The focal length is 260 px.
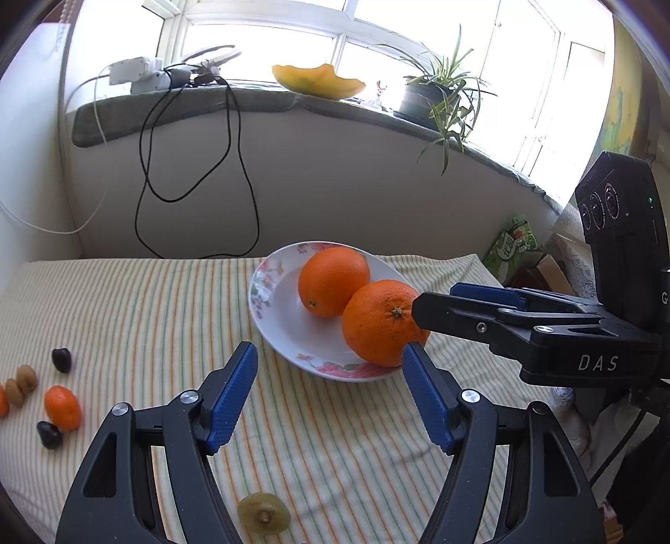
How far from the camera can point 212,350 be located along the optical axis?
0.205m

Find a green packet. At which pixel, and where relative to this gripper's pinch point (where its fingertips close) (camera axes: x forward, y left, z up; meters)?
[511, 247], offset (0.553, -0.589, 0.134)

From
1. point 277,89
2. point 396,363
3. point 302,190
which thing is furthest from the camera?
point 302,190

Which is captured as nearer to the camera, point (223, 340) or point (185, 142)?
point (223, 340)

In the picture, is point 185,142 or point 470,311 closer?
point 470,311

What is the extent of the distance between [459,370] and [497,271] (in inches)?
26.26

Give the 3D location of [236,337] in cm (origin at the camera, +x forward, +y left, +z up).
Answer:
(22.2, 8.6, -5.5)

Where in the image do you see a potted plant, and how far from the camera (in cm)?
(436, 96), 38.0 cm

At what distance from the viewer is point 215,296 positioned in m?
0.250

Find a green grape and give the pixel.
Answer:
(264,518)

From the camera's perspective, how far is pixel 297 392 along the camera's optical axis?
19.9cm

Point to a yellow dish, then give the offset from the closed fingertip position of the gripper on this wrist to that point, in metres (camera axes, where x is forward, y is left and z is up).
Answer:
(318, 80), offset (0.200, 0.018, 0.359)

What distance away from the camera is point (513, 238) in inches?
26.83

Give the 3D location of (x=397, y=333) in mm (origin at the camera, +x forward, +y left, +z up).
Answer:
(179, -49, -40)

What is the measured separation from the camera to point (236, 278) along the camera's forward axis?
276 mm

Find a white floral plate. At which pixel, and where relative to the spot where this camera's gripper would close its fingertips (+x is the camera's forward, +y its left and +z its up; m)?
(272, 318), offset (0.094, 0.051, -0.002)

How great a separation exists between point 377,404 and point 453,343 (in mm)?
134

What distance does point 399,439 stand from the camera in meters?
0.178

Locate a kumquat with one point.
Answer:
(63, 408)

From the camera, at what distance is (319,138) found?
40.5cm

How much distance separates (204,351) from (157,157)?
1.136ft

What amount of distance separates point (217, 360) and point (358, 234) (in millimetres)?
446

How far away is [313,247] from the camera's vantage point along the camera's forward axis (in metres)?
0.300
